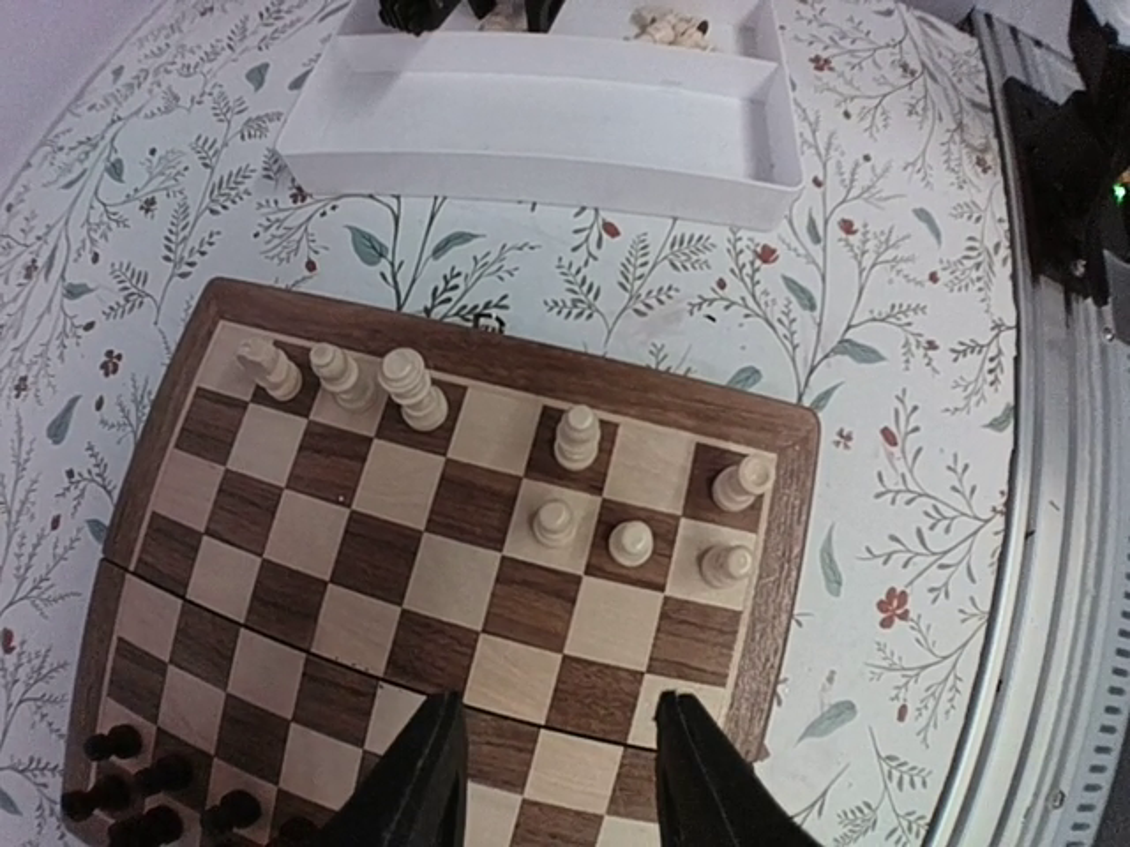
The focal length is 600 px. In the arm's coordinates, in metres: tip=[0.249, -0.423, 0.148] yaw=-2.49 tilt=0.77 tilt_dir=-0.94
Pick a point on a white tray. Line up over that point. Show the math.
White tray: at (574, 115)
Where the gripper would land: (558, 662)
Error right in the picture ≈ 0.011 m
Error up in the picture ≈ 0.276 m
Picture right, in the arm's axes = (cos(yaw), sin(yaw)) = (cos(-2.49), sin(-2.49)) = (-0.795, -0.606)
Picture up, in the arm's axes = (-sin(yaw), cos(yaw)) = (0.606, -0.795)
Move = error right × picture right + error up × picture up = 0.011 × (-0.795, -0.606) + 0.276 × (0.606, -0.795) = (0.159, -0.226) m
Target = tip + move = (0.249, -0.423) + (0.159, -0.226) = (0.408, -0.649) m
Distance to move = √(0.159² + (-0.226)²) = 0.276 m
Lined up already (within 0.02 m)? 0.276 ≥ 0.02, so no
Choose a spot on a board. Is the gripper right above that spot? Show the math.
Board: at (320, 565)
Where the gripper would land: (558, 662)
Error right in the picture ≈ -0.091 m
Error up in the picture ≈ 0.033 m
Picture right, in the arm's axes = (cos(yaw), sin(yaw)) = (cos(-2.49), sin(-2.49)) = (-0.795, -0.606)
Picture up, in the arm's axes = (-sin(yaw), cos(yaw)) = (0.606, -0.795)
Move = error right × picture right + error up × picture up = -0.091 × (-0.795, -0.606) + 0.033 × (0.606, -0.795) = (0.092, 0.029) m
Target = tip + move = (0.249, -0.423) + (0.092, 0.029) = (0.341, -0.394) m
Distance to move = √(0.092² + 0.029²) = 0.096 m
Lined up (within 0.02 m)? 0.096 ≥ 0.02, so no
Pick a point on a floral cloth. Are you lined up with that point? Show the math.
Floral cloth: at (866, 313)
Where the gripper would land: (558, 662)
Error right in the picture ≈ 0.155 m
Error up in the picture ≈ 0.154 m
Picture right, in the arm's axes = (cos(yaw), sin(yaw)) = (cos(-2.49), sin(-2.49)) = (-0.795, -0.606)
Picture up, in the arm's axes = (-sin(yaw), cos(yaw)) = (0.606, -0.795)
Move = error right × picture right + error up × picture up = 0.155 × (-0.795, -0.606) + 0.154 × (0.606, -0.795) = (-0.030, -0.216) m
Target = tip + move = (0.249, -0.423) + (-0.030, -0.216) = (0.219, -0.639) m
Distance to move = √((-0.030)² + (-0.216)²) = 0.218 m
Lined up (within 0.02 m)? 0.218 ≥ 0.02, so no
